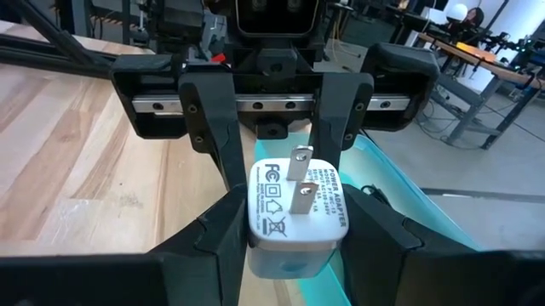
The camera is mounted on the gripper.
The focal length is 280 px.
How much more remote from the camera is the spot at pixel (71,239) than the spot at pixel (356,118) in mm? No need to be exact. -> around 88 mm
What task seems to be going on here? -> Picking up or moving a charger
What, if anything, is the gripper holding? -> The gripper is holding a small white power adapter with two metal prongs.
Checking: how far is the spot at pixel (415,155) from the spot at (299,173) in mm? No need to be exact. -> around 2723 mm
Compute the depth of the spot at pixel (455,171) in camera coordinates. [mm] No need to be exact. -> around 2447 mm
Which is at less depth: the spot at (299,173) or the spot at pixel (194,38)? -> the spot at (299,173)
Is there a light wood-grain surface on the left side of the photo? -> Yes, there is a light wood-grain surface on the left.
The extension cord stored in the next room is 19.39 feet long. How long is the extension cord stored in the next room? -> The extension cord is 19.39 feet long.
